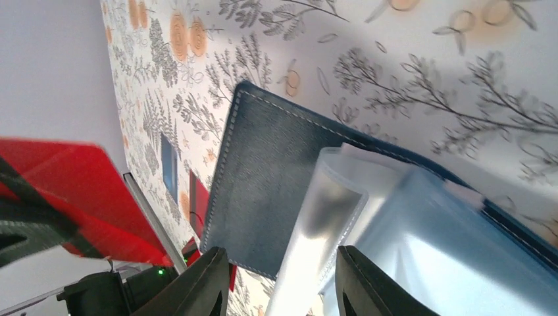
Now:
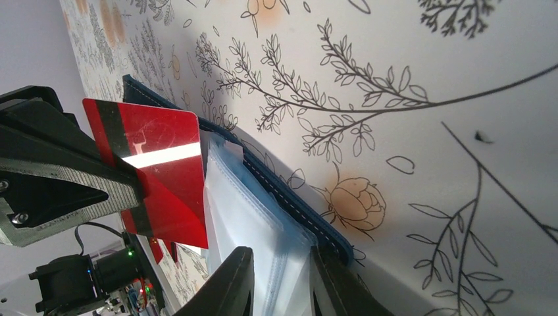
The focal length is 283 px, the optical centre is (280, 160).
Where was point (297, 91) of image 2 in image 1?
[526, 113]
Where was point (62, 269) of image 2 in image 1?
[94, 288]
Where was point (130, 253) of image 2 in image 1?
[161, 271]
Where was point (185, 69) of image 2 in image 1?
[309, 85]
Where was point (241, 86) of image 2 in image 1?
[414, 106]
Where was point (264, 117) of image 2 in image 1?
[450, 139]
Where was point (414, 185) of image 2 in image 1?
out of view
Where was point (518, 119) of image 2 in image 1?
out of view
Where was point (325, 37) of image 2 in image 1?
out of view
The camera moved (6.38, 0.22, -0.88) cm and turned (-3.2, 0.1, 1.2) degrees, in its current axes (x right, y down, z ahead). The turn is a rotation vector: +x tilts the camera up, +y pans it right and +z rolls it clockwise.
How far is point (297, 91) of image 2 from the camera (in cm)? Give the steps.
Same point in image 1: (526, 113)
Lens distortion: small
Corrected for the turn = (526, 113) rotated by (3.2, -0.1, -1.2) degrees = (527, 91)
Shift in x = 527 - 297 = 230 px
Pixels from centre = 527 - 280 = 247 px
Depth = (focal length · move right - pixels from centre · move ahead) / shift = (283 · 6.38 - 247 · (-0.88)) / 230 = (1805.54 - (-217.36)) / 230 = 2022.9 / 230 = 8.8 cm
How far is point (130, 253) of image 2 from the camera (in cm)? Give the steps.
Same point in image 1: (161, 271)
Lens distortion: small
Corrected for the turn = (161, 271) rotated by (3.2, -0.1, -1.2) degrees = (165, 256)
Shift in x = 165 - 130 = 35 px
Pixels from centre = 165 - 280 = -115 px
Depth = (focal length · move right - pixels from centre · move ahead) / shift = (283 · 6.38 - (-115) · (-0.88)) / 35 = (1805.54 - 101.2) / 35 = 1704.34 / 35 = 48.7 cm
